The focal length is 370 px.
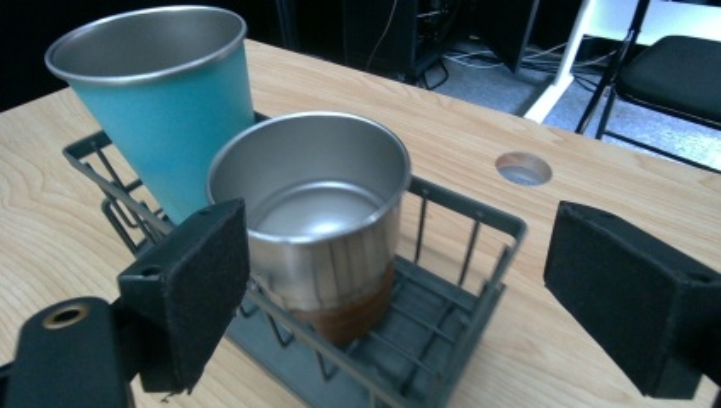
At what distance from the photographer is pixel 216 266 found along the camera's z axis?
7.6 centimetres

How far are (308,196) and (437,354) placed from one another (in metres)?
0.10

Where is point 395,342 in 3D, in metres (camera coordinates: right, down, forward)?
(0.019, 0.071, 0.190)

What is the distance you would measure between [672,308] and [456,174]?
27.9 cm

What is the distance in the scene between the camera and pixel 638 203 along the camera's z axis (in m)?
0.30

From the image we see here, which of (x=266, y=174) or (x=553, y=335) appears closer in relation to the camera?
(x=266, y=174)

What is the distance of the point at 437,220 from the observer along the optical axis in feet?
0.97

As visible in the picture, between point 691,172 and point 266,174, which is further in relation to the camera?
point 691,172

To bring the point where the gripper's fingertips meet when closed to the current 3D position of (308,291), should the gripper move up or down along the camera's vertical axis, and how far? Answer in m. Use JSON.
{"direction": "down", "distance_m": 0.025}

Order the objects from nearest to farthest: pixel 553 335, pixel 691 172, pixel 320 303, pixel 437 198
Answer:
pixel 320 303, pixel 437 198, pixel 553 335, pixel 691 172

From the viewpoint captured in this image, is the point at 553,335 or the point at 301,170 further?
the point at 553,335

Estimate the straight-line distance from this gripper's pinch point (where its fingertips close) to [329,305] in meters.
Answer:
0.05

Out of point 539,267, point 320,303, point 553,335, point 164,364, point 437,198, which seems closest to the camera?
point 164,364

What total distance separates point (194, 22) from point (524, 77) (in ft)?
6.16

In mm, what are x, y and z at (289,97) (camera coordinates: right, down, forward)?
(-83, -129, 445)

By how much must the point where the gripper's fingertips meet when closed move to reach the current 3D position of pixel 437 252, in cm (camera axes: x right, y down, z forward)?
(4.9, 2.7, 16.0)

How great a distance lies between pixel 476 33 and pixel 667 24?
82.6 cm

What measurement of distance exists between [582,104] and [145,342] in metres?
1.83

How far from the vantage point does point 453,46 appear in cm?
203.5

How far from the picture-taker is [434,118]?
0.40m

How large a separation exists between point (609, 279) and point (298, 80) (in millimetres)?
458

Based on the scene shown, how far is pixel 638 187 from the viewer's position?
31.4 centimetres

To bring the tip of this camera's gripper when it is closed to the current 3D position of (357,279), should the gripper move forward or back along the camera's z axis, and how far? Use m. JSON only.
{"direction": "forward", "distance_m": 0.031}

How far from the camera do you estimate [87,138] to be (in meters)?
0.21

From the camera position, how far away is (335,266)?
0.13 metres

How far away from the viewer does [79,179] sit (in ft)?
1.14

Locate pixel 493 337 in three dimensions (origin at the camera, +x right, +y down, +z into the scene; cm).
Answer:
(8.2, 8.1, 22.5)
